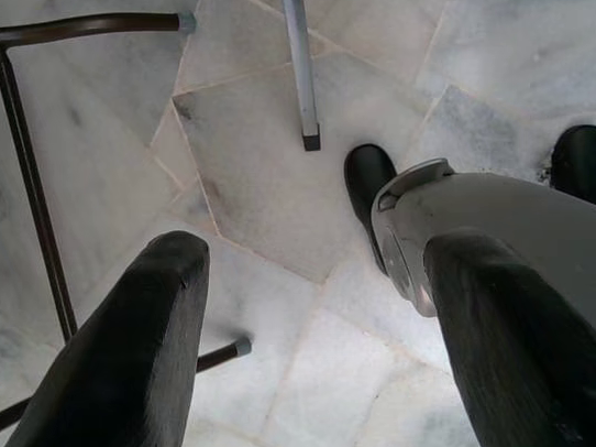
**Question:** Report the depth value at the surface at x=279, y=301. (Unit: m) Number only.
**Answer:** 0.665

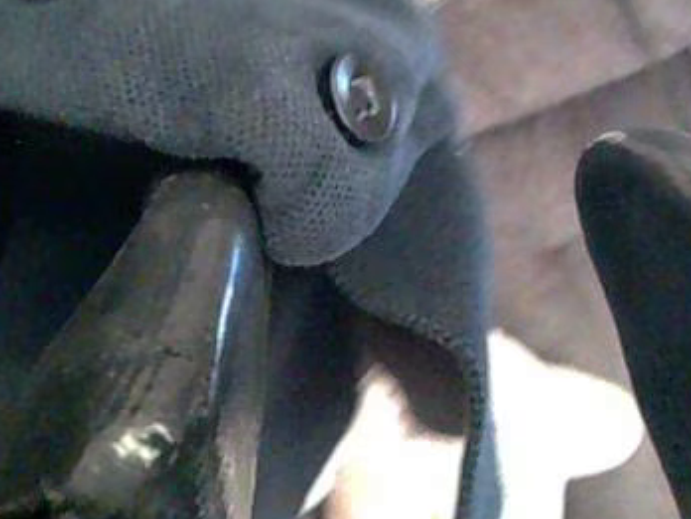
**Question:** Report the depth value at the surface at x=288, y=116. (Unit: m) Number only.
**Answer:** 0.085

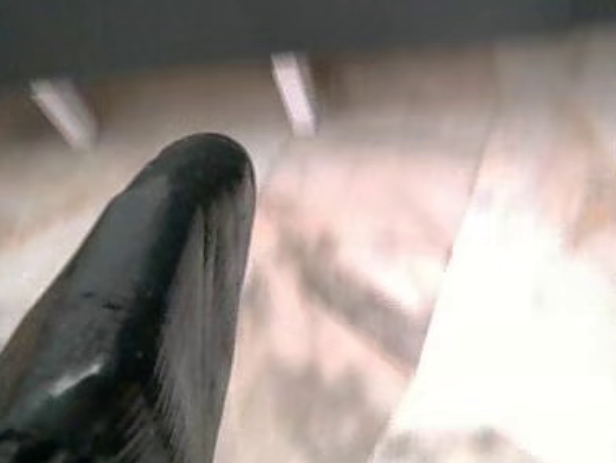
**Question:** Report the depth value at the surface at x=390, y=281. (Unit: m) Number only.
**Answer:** 0.930

